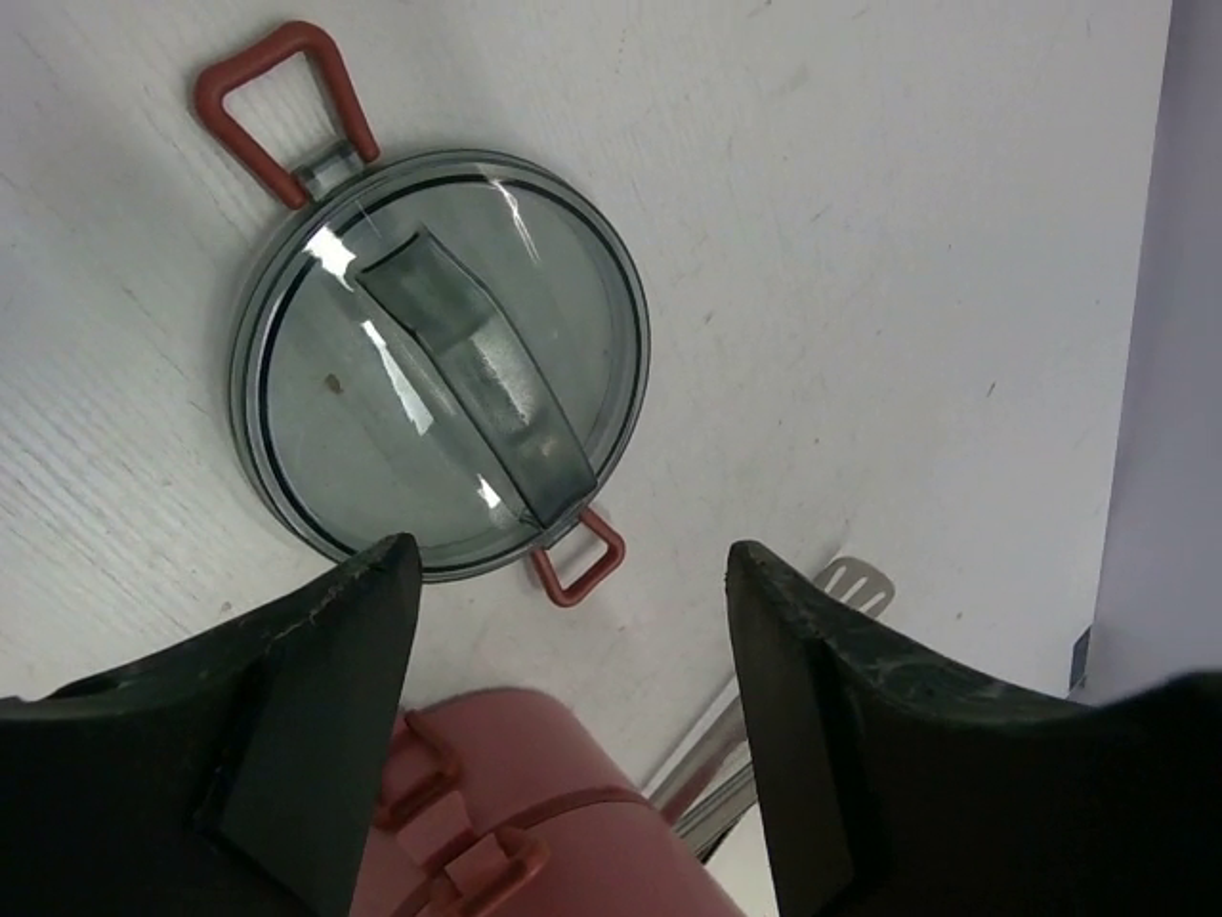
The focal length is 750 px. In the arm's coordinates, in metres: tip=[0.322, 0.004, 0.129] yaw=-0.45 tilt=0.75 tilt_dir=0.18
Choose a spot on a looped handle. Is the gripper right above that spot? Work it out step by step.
Looped handle: pixel (291, 39)
Where the gripper would land: (356, 382)
Offset right in the picture ≈ -0.006 m
Offset up in the picture ≈ 0.093 m
Picture right, in the arm's axes = (cos(yaw), sin(yaw)) = (cos(-0.45), sin(-0.45)) = (0.900, -0.435)
Picture up, in the arm's axes = (-sin(yaw), cos(yaw)) = (0.435, 0.900)
Move = offset right · picture right + offset up · picture up = -0.006 · (0.900, -0.435) + 0.093 · (0.435, 0.900) = (0.035, 0.086) m
New position = tip + move = (0.322, 0.004) + (0.035, 0.086) = (0.357, 0.090) m
Distance to move = √(0.035² + 0.086²) = 0.093 m
Lined up (within 0.02 m)? 0.093 ≥ 0.02, so no
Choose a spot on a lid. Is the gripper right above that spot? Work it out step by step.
Lid: pixel (443, 354)
Where the gripper would land: (356, 382)
Offset right in the picture ≈ 0.010 m
Offset up in the picture ≈ 0.018 m
Picture right, in the arm's axes = (cos(yaw), sin(yaw)) = (cos(-0.45), sin(-0.45)) = (0.900, -0.435)
Picture up, in the arm's axes = (-sin(yaw), cos(yaw)) = (0.435, 0.900)
Move = offset right · picture right + offset up · picture up = 0.010 · (0.900, -0.435) + 0.018 · (0.435, 0.900) = (0.017, 0.012) m
New position = tip + move = (0.322, 0.004) + (0.017, 0.012) = (0.339, 0.016) m
Distance to move = √(0.017² + 0.012²) = 0.021 m
Lined up (within 0.02 m)? 0.021 ≥ 0.02, so no
